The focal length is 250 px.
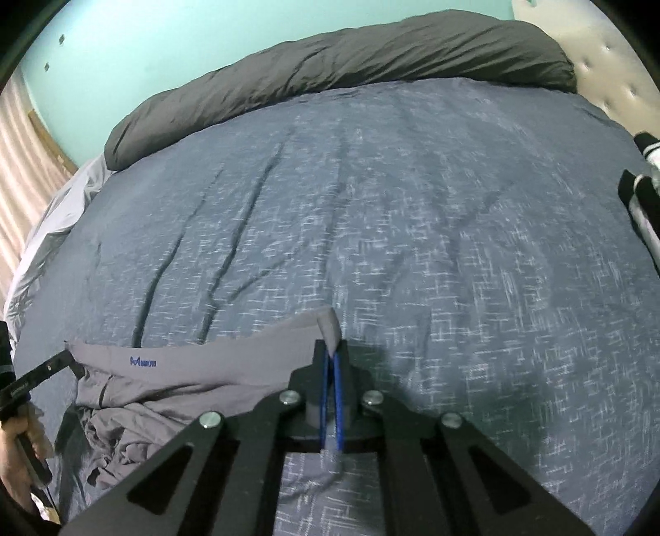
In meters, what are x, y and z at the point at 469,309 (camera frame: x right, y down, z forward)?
(0.100, 0.018, 0.161)

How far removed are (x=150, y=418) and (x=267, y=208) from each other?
25.2 cm

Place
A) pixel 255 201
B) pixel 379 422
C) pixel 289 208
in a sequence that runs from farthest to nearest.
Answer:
pixel 255 201, pixel 289 208, pixel 379 422

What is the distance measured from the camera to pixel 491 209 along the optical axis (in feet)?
0.659

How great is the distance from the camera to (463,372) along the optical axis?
5.53 inches

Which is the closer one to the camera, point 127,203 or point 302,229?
point 302,229

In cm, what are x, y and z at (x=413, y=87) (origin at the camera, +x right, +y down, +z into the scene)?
(19.7, -45.9, 43.7)

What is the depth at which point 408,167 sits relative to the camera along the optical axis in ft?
0.863

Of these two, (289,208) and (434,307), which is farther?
(289,208)

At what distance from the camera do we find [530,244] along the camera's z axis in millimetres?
170

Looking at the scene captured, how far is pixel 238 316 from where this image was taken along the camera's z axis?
0.207 m

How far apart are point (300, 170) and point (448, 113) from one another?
0.290 meters

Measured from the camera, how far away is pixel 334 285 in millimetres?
201

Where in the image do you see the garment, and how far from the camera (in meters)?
(198, 371), 0.158 meters

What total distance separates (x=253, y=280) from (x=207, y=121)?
0.701m

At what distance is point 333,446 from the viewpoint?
13.8 centimetres

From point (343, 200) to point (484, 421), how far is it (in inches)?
9.21

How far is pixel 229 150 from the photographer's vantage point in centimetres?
44.4
